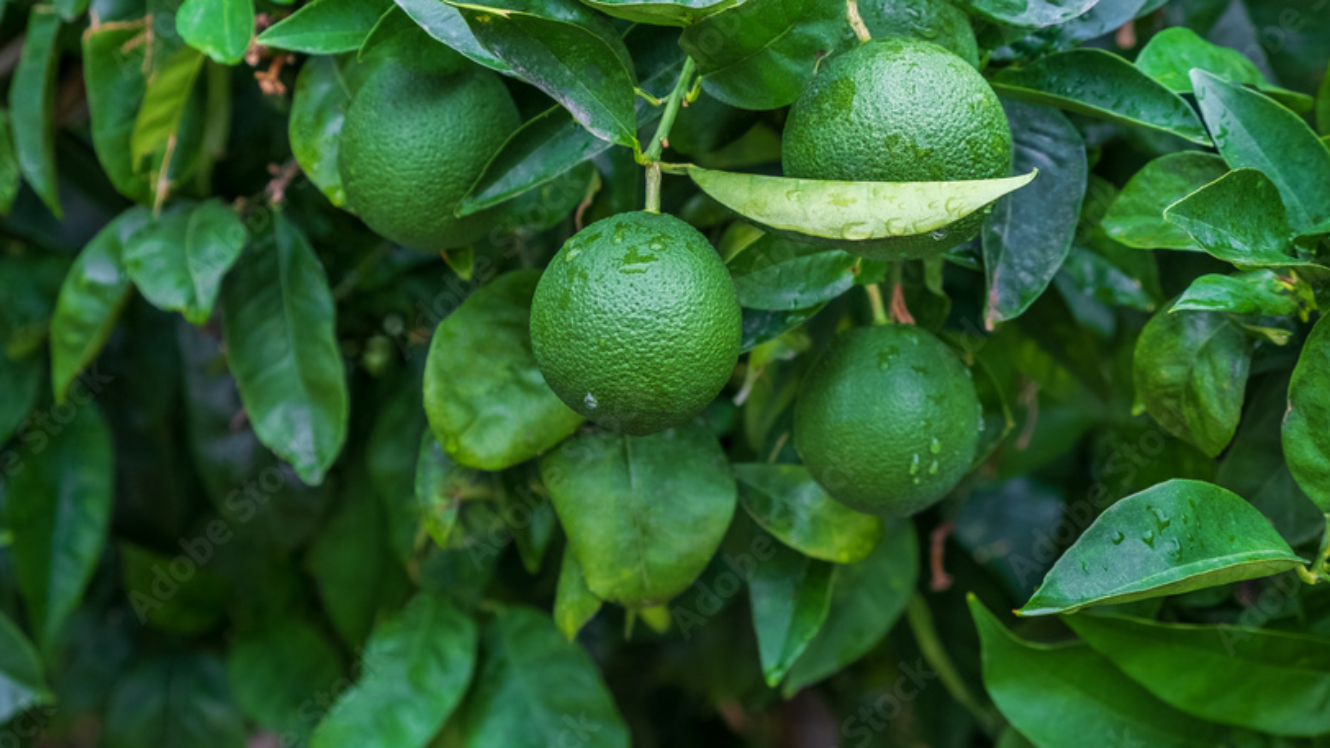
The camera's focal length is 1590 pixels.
distance between the green leaf at (852, 202) and the green lime at (898, 130)	1.1 inches
closer to camera (the dark green leaf at (1162, 549) vs the spot at pixel (138, 143))	the dark green leaf at (1162, 549)
the green lime at (898, 130) depth estimate	16.8 inches
